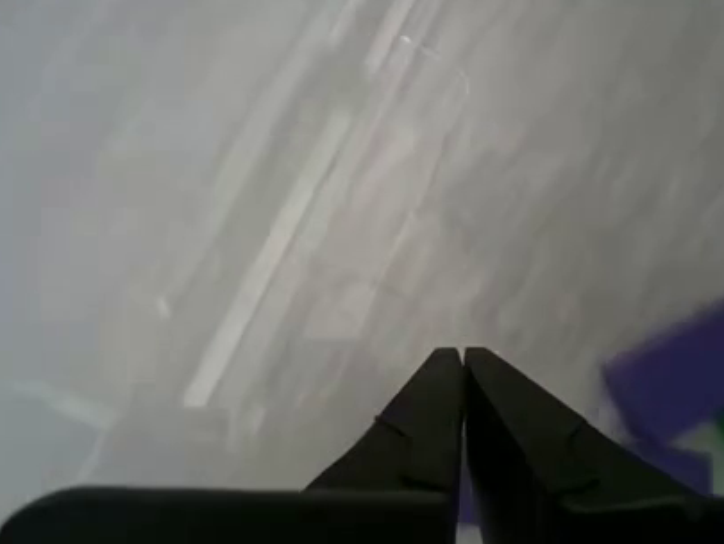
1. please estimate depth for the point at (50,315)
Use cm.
around 17 cm
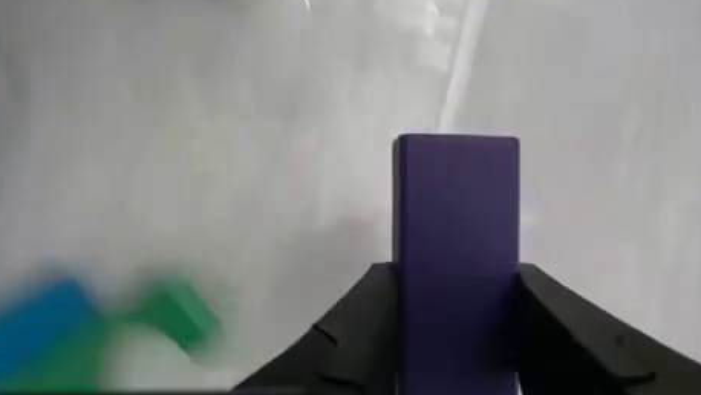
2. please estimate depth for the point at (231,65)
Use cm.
around 21 cm
